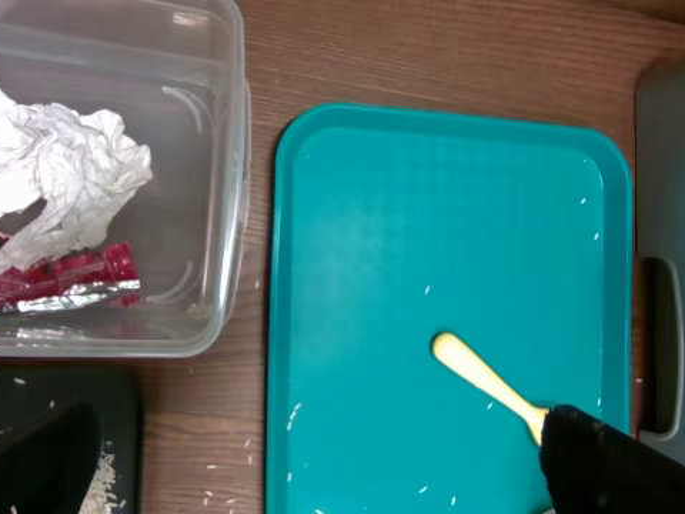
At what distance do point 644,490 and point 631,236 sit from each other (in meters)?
0.397

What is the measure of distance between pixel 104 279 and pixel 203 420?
0.124 meters

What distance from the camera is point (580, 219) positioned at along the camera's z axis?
406 mm

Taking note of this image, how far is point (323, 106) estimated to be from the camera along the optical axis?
0.333 metres

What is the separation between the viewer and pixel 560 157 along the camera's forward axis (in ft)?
1.316

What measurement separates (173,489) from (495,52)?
418 millimetres

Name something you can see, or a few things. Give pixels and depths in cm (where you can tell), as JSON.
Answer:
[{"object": "red wrapper", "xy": [7, 279], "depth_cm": 25.8}, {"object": "clear tub", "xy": [214, 186]}, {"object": "crumpled napkin", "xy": [7, 150], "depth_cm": 26.2}]

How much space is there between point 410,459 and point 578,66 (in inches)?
14.24

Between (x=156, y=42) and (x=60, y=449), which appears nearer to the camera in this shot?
(x=60, y=449)

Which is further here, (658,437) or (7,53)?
(658,437)

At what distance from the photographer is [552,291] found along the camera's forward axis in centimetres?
39.7

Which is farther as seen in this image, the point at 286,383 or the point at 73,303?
the point at 286,383

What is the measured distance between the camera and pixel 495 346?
1.248 ft

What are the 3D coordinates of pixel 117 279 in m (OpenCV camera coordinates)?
(-0.131, 0.013, 0.263)

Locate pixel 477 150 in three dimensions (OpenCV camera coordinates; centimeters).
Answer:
(10.9, -8.6, 38.1)

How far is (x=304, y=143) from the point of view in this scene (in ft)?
1.119

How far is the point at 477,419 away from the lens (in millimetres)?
374

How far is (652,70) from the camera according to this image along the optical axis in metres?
0.419
